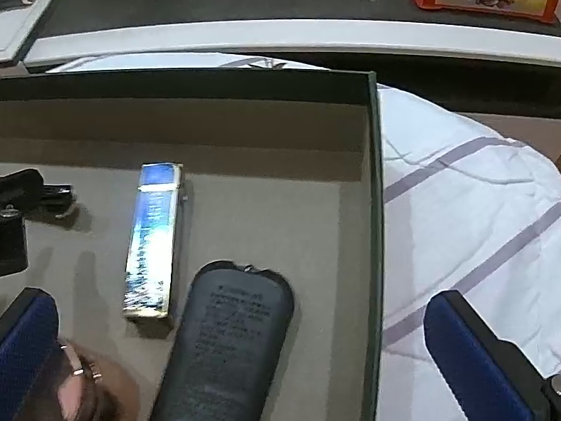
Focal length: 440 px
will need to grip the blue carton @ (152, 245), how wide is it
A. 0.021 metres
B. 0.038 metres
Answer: A. 0.021 metres
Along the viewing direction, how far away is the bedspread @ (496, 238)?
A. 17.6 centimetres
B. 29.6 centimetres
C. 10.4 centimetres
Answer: A. 17.6 centimetres
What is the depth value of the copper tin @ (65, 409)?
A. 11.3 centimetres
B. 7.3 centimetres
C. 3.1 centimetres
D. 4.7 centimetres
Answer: A. 11.3 centimetres
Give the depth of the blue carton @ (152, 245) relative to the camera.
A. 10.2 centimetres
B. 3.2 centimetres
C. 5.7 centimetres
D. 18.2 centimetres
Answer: D. 18.2 centimetres
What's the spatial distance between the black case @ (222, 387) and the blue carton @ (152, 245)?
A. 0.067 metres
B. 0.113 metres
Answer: A. 0.067 metres
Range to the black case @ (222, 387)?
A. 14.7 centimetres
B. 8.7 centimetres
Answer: A. 14.7 centimetres
